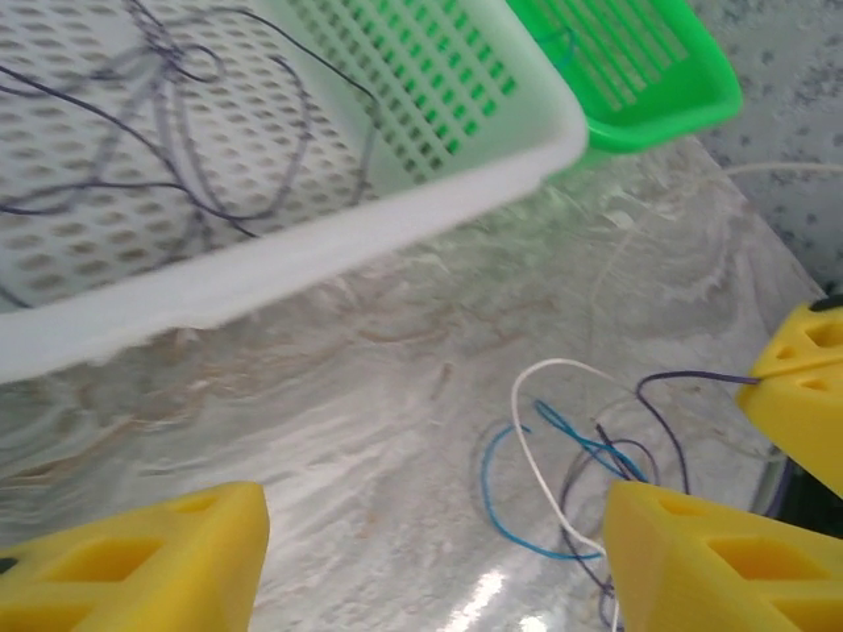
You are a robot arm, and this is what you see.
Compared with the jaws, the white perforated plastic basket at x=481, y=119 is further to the right in the image.
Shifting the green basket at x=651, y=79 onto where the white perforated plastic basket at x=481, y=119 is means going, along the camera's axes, 160 mm to the left, 99 mm down and 170 mm back.
